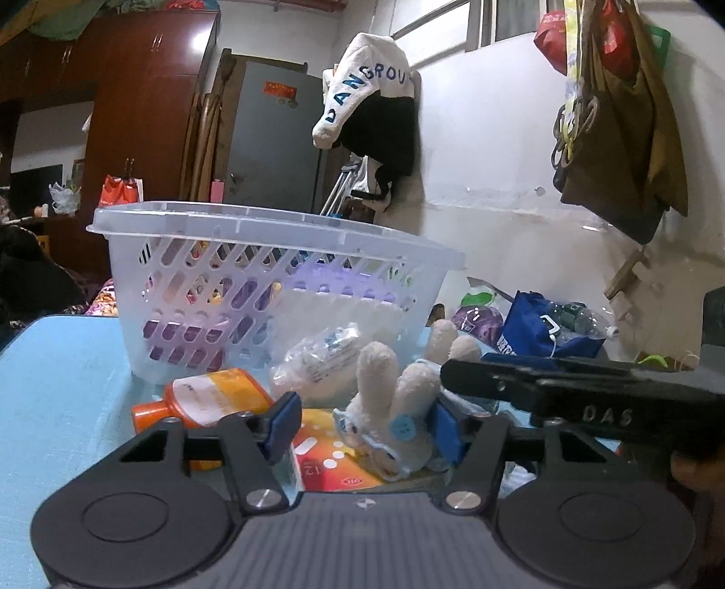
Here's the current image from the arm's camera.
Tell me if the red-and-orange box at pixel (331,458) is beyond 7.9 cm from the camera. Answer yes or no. yes
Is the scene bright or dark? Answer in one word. Bright
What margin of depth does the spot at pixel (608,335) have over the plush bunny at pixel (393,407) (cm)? 43.0 cm
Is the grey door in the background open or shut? The grey door looks shut.
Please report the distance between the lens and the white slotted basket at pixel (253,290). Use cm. 21.8 cm
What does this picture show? A black gripper reaches over a light blue table holding a slotted plastic basket, an orange bottle, a plush toy and other small items in a cluttered room.
